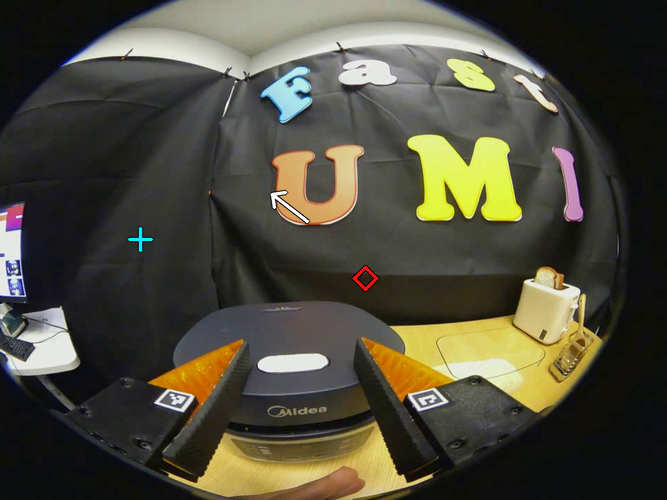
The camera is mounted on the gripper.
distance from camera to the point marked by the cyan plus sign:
492 mm.
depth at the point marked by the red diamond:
588 mm.
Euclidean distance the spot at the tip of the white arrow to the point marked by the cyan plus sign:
474 mm.
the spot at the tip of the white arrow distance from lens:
667 mm.
